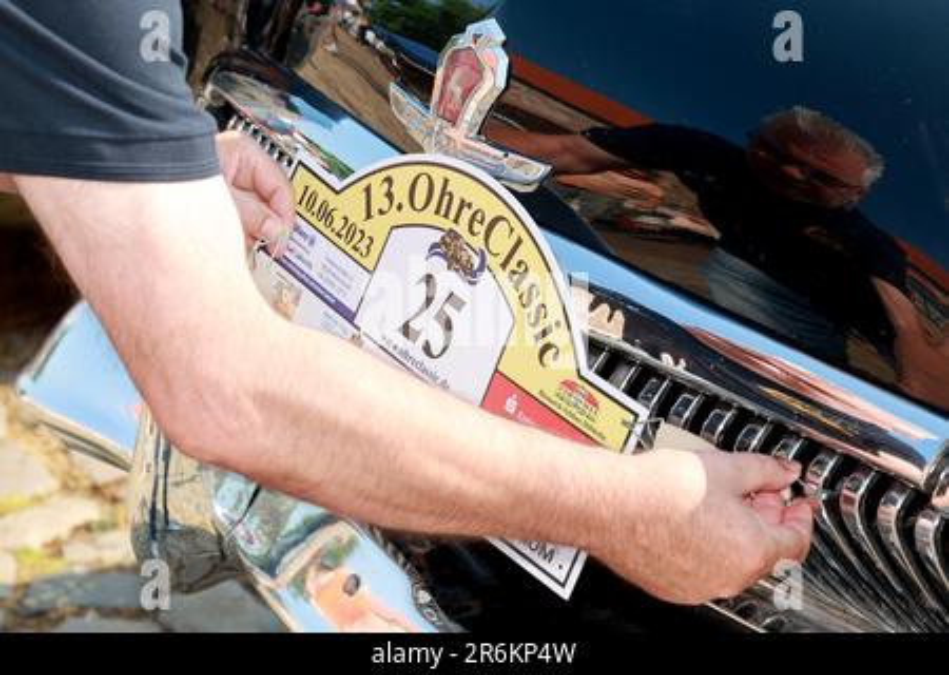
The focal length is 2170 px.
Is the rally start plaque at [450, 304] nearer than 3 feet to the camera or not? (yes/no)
No.
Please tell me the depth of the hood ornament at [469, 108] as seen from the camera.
I'd say 6.0 feet.
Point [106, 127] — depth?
Roughly 5.4 feet.
